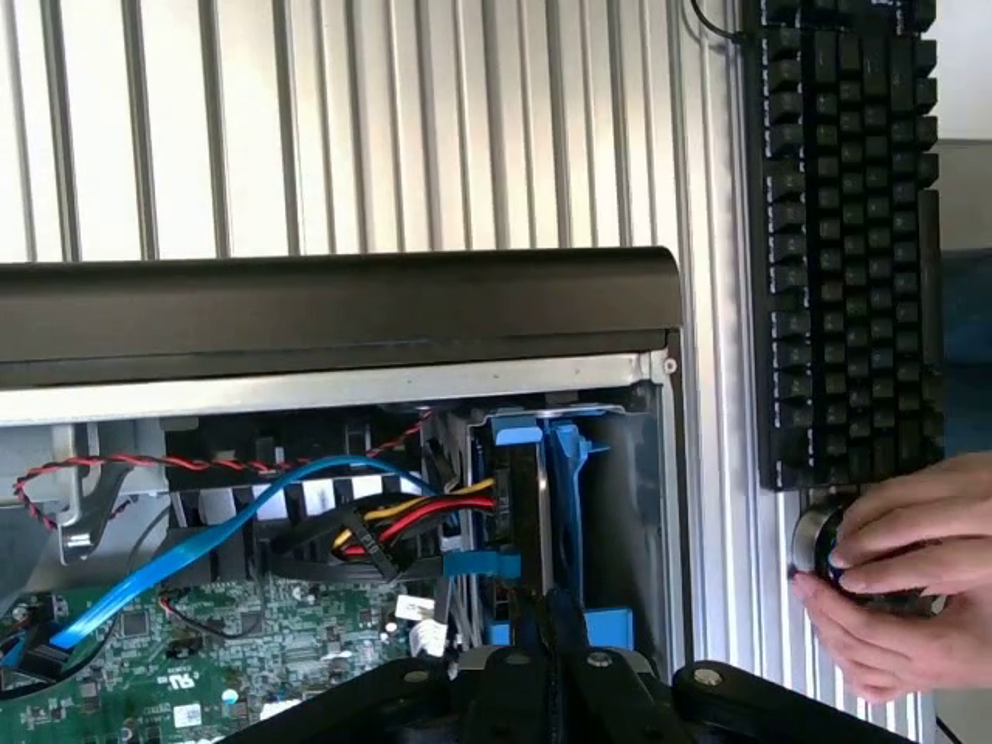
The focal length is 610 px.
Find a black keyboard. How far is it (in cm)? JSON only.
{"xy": [839, 84], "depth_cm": 37.4}
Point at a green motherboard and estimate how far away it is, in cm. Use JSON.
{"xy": [166, 682], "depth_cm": 32.3}
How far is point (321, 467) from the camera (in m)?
0.232
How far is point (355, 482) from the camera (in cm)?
26.0
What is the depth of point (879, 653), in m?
0.368
